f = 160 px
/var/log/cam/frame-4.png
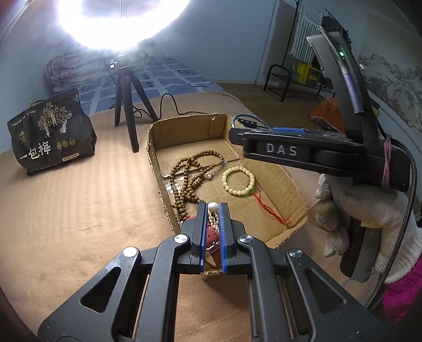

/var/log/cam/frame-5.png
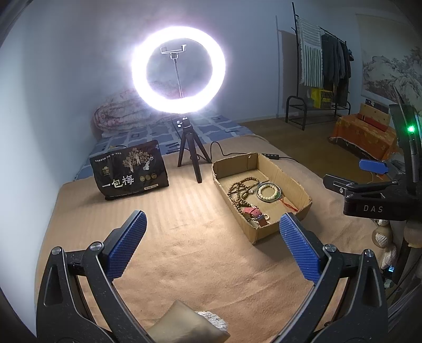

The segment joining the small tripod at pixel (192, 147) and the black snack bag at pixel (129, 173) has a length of 8.4 inches.
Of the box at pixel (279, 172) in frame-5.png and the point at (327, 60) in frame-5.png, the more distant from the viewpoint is the point at (327, 60) in frame-5.png.
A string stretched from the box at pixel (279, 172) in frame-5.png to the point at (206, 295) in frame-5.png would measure 14.1 inches.
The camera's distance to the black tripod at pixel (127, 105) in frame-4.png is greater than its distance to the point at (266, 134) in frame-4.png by 7.0 inches.
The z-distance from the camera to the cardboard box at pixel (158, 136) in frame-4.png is 11.7 inches.
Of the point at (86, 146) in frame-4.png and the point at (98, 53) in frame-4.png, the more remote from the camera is the point at (98, 53) in frame-4.png.
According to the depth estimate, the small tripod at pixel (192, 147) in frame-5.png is 19.7 inches from the camera.
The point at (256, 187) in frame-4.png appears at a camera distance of 10.8 inches.
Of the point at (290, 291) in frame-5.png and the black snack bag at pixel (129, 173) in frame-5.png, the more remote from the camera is the black snack bag at pixel (129, 173) in frame-5.png.
